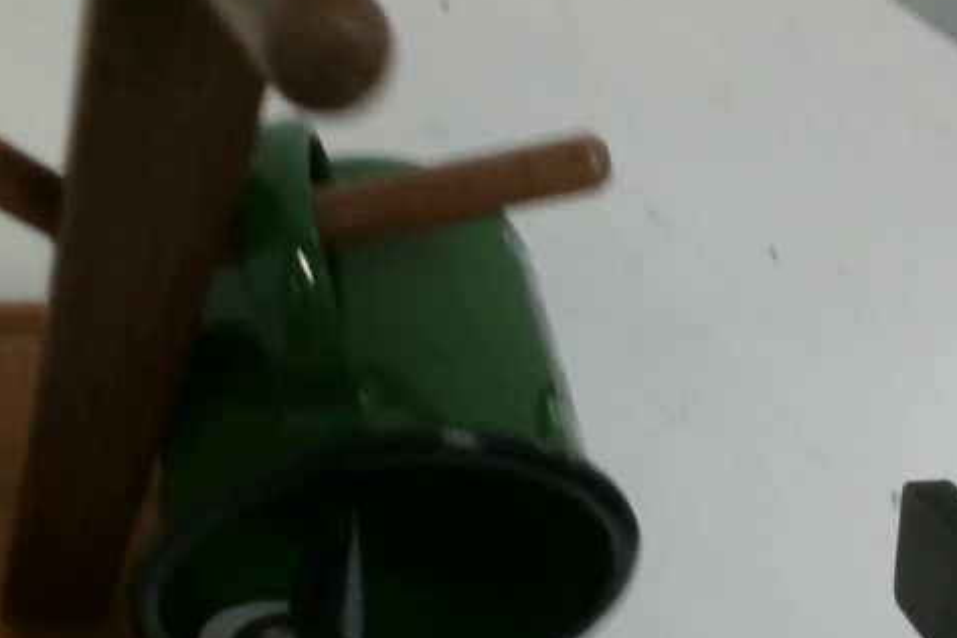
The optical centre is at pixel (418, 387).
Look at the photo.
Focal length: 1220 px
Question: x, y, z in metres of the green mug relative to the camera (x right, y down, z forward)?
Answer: 0.003, -0.008, 0.195

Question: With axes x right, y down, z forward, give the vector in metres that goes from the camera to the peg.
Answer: 0.008, -0.031, 0.183

